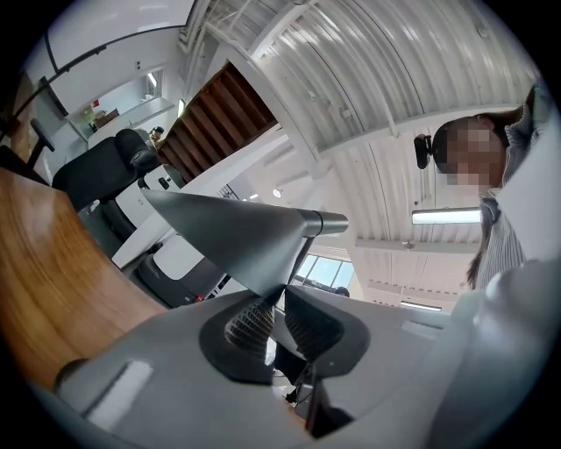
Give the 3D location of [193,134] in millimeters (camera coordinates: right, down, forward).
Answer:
(-1462, -1521, 1783)

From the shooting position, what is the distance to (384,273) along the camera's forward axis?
8.754ft

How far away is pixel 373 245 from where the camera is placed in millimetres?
2147

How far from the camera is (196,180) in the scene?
957 mm

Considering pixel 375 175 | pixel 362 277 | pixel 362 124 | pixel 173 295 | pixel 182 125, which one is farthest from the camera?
pixel 362 277

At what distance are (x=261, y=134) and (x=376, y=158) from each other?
65.39 inches

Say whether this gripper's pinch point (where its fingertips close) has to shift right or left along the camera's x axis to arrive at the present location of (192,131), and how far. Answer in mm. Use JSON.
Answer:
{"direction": "left", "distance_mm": 1484}

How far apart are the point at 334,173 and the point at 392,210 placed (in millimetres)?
1056

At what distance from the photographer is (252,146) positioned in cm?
127.2

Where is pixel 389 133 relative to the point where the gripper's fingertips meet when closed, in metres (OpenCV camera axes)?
(1.086, -0.938, 0.815)

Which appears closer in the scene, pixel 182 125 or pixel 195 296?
pixel 195 296

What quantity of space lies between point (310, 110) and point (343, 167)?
87.7cm

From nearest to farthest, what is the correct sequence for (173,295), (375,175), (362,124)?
(173,295), (362,124), (375,175)

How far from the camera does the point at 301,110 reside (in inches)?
54.16

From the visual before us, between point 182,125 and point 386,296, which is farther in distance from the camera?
point 386,296

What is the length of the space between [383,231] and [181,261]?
288.9 centimetres

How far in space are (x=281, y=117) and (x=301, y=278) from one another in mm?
7640

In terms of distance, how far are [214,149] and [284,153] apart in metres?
4.862

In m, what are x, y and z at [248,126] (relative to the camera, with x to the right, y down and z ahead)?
(-0.450, -1.443, 1.695)

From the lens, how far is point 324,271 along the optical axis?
6836 millimetres

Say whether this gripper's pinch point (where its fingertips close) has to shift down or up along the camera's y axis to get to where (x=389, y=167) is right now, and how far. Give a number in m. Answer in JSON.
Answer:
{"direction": "up", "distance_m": 0.737}

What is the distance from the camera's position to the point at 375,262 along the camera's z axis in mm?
2627

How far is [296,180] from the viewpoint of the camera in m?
6.416

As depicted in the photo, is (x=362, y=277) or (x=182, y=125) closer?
(x=182, y=125)

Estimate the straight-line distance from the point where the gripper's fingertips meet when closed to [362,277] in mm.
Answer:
3967

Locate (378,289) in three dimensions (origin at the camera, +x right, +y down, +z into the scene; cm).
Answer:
(279.6, 187.7, 296.9)

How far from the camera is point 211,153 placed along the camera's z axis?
6.492 ft
